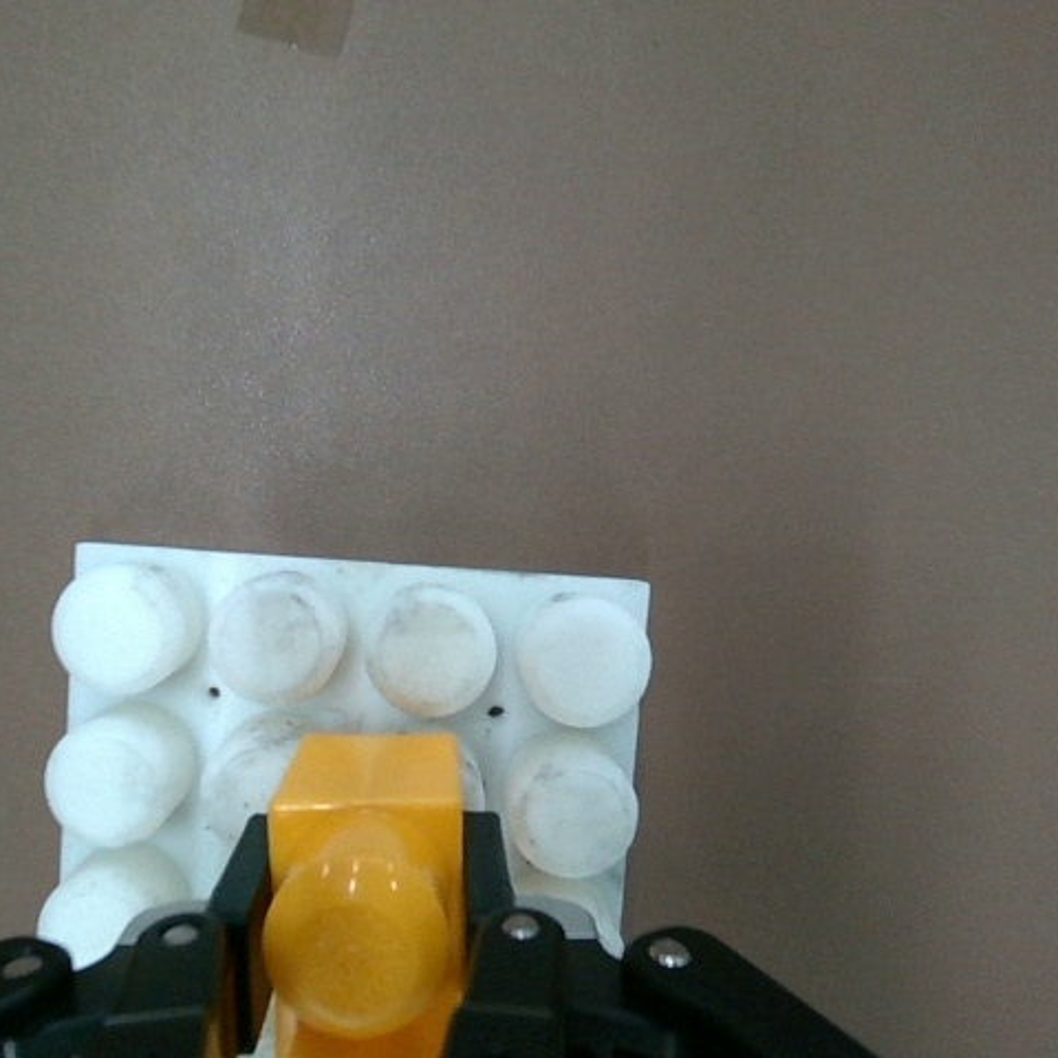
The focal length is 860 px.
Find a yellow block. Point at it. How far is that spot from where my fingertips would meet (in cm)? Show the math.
Where the fingertips would meet: at (374, 861), depth ≈ 16.4 cm
Yellow block: at (364, 926), depth ≈ 12.0 cm
Ahead = object depth − fingertip depth = 12.0 − 16.4 = -4.4 cm
Right of the fingertips ≈ 0.1 cm
Down from the fingertips ≈ -0.8 cm
Total distance = √(ahead² + right² + down²) = √((-4.4)² + 0.1² + (-0.8)²) = 4.5 cm
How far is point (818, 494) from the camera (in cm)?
19.5
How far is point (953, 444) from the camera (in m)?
0.195
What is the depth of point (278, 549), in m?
0.194
